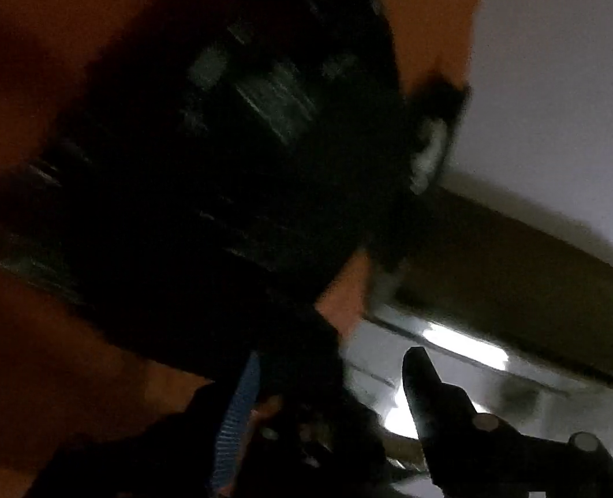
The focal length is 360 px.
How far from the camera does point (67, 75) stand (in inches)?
3.23

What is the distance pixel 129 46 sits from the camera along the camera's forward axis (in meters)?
0.096

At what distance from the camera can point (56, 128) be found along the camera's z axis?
0.089 meters

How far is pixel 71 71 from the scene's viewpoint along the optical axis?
8.3 centimetres

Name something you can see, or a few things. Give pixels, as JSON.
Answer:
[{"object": "blurred black garment", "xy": [247, 146]}]

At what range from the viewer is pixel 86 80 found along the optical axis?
89 mm
